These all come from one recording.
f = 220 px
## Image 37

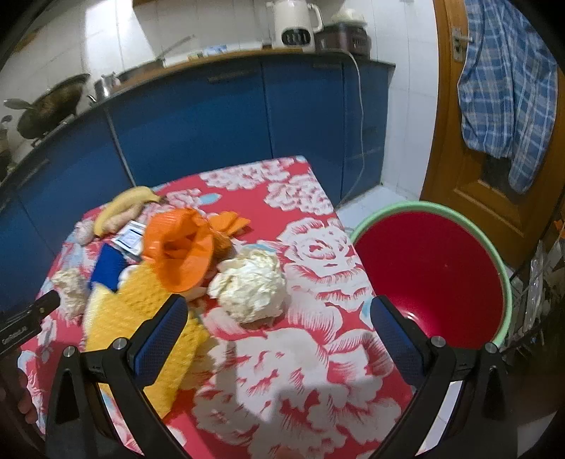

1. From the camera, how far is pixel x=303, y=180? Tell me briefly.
Close to 34 cm.
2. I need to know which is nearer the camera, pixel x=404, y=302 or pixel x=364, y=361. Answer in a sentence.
It looks like pixel x=364, y=361 is nearer.
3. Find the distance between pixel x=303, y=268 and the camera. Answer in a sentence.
It's about 21 cm away.
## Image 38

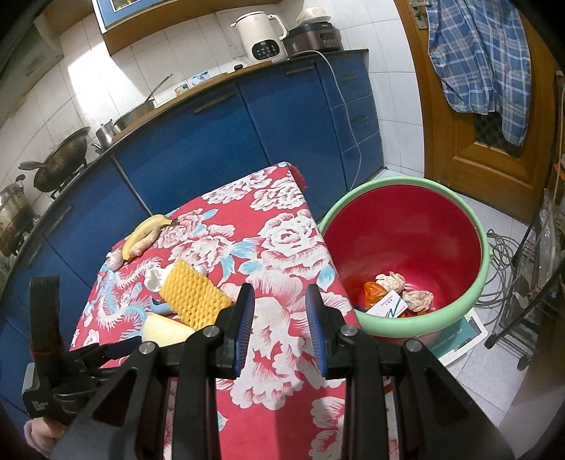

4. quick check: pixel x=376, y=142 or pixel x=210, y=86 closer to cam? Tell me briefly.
Pixel x=210, y=86, I think.
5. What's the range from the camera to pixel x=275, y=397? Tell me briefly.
About 14 cm from the camera.
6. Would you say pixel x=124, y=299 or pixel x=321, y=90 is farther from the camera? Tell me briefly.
Farther: pixel x=321, y=90
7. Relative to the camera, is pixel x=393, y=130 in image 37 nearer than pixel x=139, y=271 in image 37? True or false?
False
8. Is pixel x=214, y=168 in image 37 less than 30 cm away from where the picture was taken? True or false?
False
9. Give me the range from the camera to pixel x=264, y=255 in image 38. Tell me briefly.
27 cm, roughly.
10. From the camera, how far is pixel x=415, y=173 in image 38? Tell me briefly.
About 110 cm.
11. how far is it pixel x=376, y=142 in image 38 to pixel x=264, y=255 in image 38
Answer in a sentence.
It's about 118 cm.
